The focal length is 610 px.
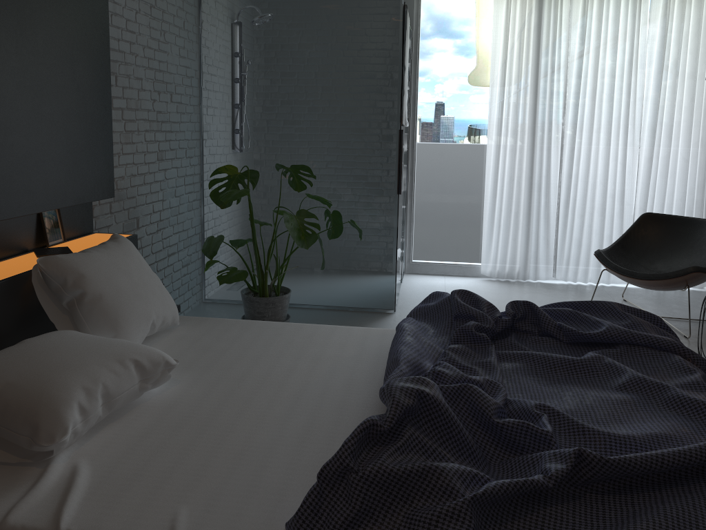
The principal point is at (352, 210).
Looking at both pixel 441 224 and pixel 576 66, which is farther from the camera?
pixel 441 224

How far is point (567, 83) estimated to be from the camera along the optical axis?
16.3ft

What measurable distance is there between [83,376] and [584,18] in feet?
15.0

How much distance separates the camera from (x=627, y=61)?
490cm

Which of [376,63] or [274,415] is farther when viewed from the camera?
[376,63]

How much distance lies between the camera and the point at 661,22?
4838 millimetres

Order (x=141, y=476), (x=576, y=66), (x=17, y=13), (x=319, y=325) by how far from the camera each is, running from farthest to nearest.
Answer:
1. (x=576, y=66)
2. (x=319, y=325)
3. (x=17, y=13)
4. (x=141, y=476)

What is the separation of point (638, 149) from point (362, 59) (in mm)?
2488

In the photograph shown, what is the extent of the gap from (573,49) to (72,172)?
13.1 ft

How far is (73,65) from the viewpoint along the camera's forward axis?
8.01 feet

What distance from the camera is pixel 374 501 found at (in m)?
1.23

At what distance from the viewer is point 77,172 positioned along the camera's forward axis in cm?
250

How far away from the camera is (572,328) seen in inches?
81.6

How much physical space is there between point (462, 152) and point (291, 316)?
217cm

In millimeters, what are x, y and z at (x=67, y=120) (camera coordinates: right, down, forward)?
(-1132, -358, 2419)

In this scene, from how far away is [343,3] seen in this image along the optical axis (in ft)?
13.2

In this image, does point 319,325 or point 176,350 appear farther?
point 319,325

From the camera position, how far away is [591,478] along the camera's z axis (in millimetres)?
1311

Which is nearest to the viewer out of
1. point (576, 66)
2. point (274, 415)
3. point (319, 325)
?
point (274, 415)

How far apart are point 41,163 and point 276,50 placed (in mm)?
2179

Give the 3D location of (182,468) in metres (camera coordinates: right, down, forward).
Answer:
(-0.42, 0.63, 1.49)

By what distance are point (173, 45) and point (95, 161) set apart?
4.66ft

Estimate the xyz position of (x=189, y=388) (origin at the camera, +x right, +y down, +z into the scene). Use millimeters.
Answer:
(-523, 567, 1947)
